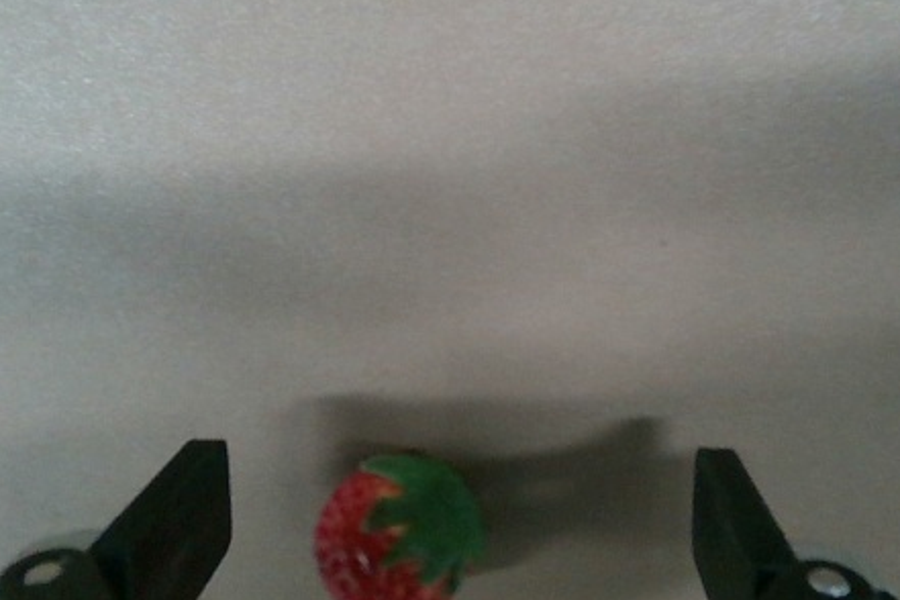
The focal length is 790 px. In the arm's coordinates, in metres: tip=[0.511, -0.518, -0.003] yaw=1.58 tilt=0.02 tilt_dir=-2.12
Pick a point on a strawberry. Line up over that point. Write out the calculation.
Strawberry: at (398, 531)
Where the gripper would land: (462, 491)
Error right in the image ≈ -0.010 m
Error up in the image ≈ 0.000 m
Image right, in the arm's axes = (cos(yaw), sin(yaw)) = (cos(1.58), sin(1.58)) = (-0.009, 1.000)
Image up, in the arm's axes = (-sin(yaw), cos(yaw)) = (-1.000, -0.009)
Move = error right · image right + error up · image up = -0.010 · (-0.009, 1.000) + 0.000 · (-1.000, -0.009) = (0.000, -0.010) m
Target = tip + move = (0.511, -0.518) + (0.000, -0.010) = (0.511, -0.528) m
Distance to move = √(0.000² + (-0.010)²) = 0.010 m
Already lined up (within 0.02 m)? 0.010 < 0.02, so yes
